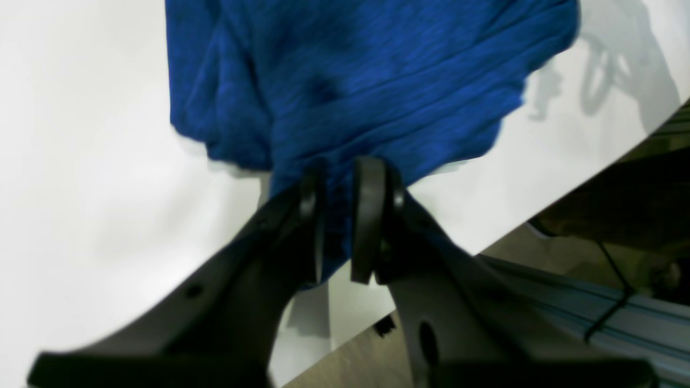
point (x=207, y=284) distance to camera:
63 mm
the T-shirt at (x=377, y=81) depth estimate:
153 mm
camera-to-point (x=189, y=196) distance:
139 mm
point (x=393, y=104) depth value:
149 mm
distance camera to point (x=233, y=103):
131 mm
